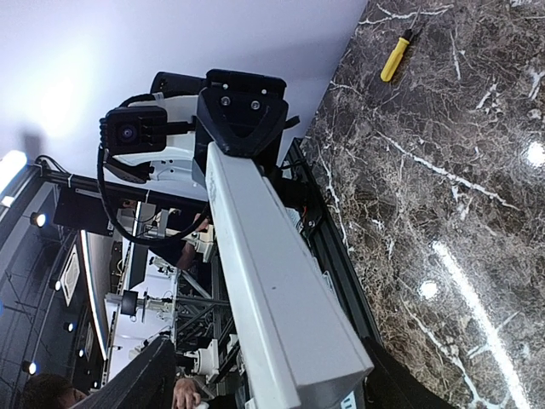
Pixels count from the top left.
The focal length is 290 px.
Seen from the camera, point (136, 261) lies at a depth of 99.9 cm.
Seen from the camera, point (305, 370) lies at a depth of 5.6 cm.
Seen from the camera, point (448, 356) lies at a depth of 24.3 cm.
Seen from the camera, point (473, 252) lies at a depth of 25.2 cm.
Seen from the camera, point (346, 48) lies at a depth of 59.6 cm.
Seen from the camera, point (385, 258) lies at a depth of 38.3 cm.
